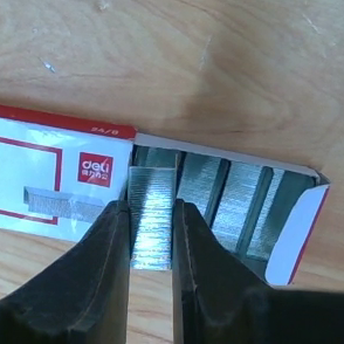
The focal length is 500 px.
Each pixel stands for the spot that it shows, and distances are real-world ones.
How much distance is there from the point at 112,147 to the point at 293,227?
0.060m

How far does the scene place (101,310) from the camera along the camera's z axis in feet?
0.243

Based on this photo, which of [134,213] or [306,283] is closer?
[134,213]

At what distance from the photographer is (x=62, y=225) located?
6.21 inches

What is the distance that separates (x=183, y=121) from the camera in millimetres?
151

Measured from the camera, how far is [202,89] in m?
0.147

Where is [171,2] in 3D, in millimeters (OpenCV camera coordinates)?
(0, -46, 136)

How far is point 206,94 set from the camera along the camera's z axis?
14.7cm

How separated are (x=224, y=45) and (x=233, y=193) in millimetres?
45

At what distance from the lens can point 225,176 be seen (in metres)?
0.155

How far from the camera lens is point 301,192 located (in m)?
0.153

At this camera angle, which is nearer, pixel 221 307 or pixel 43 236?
pixel 221 307

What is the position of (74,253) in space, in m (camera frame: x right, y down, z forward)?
(-0.020, 0.017, 0.103)

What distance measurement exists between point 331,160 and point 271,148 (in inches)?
0.74

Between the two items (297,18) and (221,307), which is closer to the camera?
(221,307)

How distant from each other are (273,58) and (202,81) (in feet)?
0.068

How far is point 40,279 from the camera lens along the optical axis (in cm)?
9.0
